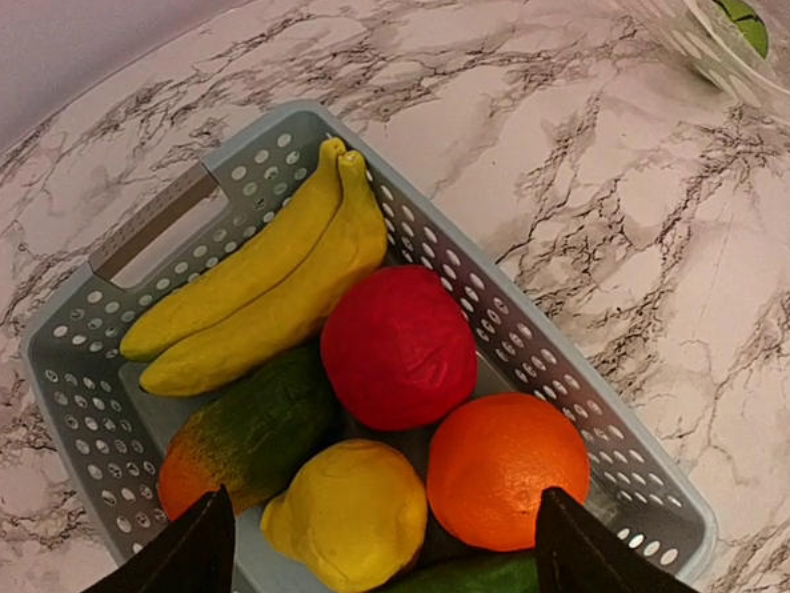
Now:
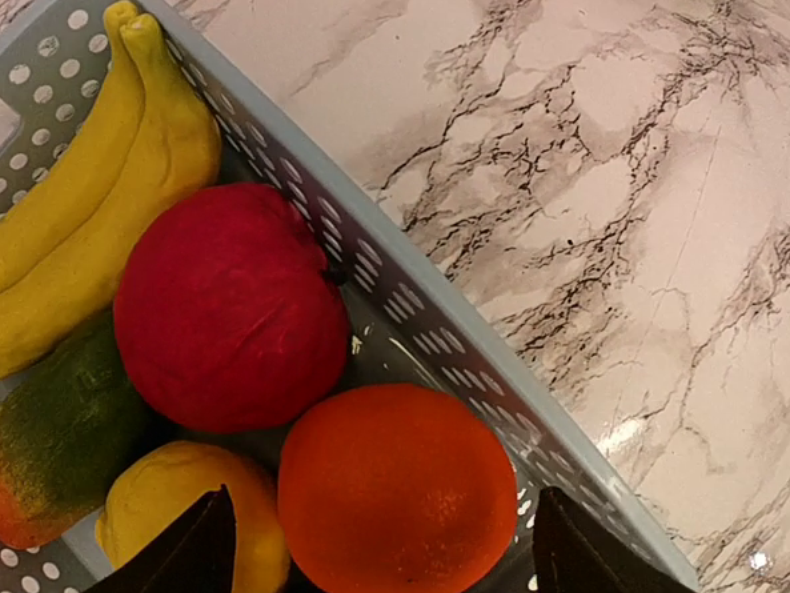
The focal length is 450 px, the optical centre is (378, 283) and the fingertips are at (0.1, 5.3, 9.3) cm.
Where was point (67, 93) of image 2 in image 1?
[265, 190]
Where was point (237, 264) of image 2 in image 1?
[423, 311]
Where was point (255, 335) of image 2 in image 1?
[431, 355]
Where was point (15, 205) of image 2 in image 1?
[212, 267]
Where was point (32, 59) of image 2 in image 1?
[249, 163]
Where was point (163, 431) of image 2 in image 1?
[333, 436]
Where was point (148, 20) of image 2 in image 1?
[357, 155]
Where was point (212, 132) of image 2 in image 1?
[384, 230]
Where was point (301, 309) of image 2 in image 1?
[460, 339]
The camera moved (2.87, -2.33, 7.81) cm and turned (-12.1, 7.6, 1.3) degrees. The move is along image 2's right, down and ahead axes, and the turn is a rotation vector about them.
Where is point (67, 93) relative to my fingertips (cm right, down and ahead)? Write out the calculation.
Same point in image 1: (265, 190)
Lens distortion: too large to triangulate
Depth ~ 14.0 cm
Right of the camera ~ -12.5 cm
Down from the camera ~ -7.6 cm
Offset = (right, down, depth) - fingertips = (-12.5, -7.6, 14.0) - (0.1, 5.3, 9.3) = (-12.6, -12.9, 4.7) cm
Between the fingers? no
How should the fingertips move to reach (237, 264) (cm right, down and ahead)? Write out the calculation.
Same point in image 1: (423, 311)
Lens distortion: small
With the camera's turn undone = (423, 311) rotated by (12.1, -7.6, -1.3) degrees = (363, 215)
Disparity in x = 363 - 237 = 126 px
Pixels from centre = 363 - 378 = -15 px
Depth = (focal length * move right - pixels from centre * move ahead) / disparity = (450 * 2.87 - (-15) * 7.81) / 126 = (1291.5 - (-117.15)) / 126 = 1408.65 / 126 = 11.2 cm
Right of the camera = (x - centre x) * depth / focal length = (237 - 378) * 11.2 / 450 = -3.5 cm
Down from the camera = (y - centre y) * depth / focal length = (264 - 283) * 11.2 / 450 = -0.5 cm
Offset = (right, down, depth) - fingertips = (-3.5, -0.5, 11.2) - (0.1, 5.3, 9.3) = (-3.6, -5.8, 1.9) cm
Between the fingers? no
